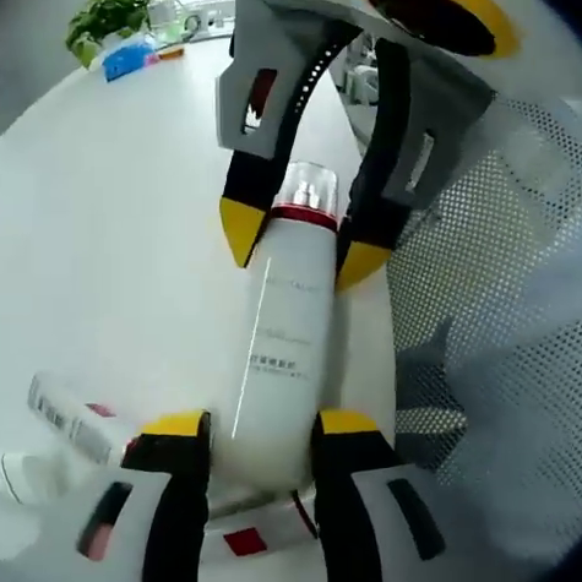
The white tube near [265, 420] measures 3 cm across.
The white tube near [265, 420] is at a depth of 9 cm.
